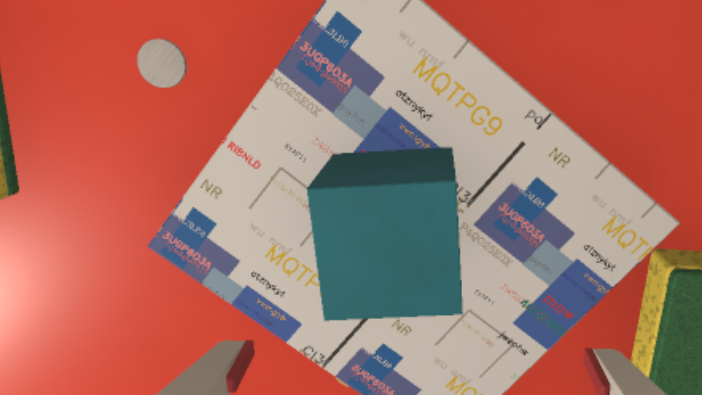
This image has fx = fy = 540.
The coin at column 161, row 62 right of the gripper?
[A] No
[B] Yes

A

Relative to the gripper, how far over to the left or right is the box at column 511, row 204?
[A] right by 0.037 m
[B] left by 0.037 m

A

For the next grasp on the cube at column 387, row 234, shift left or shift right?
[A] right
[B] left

B

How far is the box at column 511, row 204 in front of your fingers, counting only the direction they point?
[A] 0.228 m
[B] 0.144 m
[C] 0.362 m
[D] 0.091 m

D

